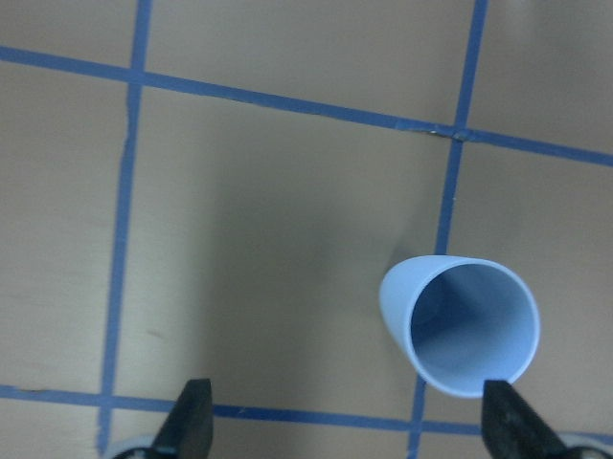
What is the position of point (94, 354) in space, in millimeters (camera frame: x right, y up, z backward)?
(-187, -109, -382)

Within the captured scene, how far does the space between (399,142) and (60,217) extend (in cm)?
29.5

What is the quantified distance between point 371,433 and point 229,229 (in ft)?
0.72

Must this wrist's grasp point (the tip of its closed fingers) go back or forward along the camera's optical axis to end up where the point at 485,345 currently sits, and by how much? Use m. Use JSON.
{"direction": "forward", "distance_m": 0.165}

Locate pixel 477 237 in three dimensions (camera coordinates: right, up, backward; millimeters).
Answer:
(145, -8, -385)

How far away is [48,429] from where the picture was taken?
385 millimetres

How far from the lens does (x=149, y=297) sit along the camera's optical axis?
14.98 inches

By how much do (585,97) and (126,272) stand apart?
422 millimetres

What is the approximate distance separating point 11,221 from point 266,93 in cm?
24.2

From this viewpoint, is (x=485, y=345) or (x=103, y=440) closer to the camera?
(x=485, y=345)

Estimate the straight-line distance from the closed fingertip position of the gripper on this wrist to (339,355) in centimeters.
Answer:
23.4

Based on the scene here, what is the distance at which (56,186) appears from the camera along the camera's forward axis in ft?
1.22

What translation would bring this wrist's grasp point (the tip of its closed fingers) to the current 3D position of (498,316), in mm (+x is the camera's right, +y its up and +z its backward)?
(125, -6, -163)

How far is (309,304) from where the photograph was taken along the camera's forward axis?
0.39m

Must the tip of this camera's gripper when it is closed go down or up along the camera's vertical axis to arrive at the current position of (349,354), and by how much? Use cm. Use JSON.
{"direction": "down", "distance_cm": 5.2}

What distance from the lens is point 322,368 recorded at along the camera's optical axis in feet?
1.27

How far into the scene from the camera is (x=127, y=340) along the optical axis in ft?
1.25

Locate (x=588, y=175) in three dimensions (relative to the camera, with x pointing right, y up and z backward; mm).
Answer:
(242, 46, -384)

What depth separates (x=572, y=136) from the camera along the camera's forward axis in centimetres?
38.2

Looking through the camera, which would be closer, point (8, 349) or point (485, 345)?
point (485, 345)

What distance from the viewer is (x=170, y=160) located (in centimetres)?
37.4

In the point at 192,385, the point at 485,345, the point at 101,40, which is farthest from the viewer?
the point at 101,40

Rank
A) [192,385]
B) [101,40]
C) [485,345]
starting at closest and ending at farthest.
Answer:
[192,385] → [485,345] → [101,40]

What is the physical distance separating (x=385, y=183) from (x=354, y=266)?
7.6 cm

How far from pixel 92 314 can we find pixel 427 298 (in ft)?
0.95

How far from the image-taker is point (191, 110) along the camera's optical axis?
37.2cm
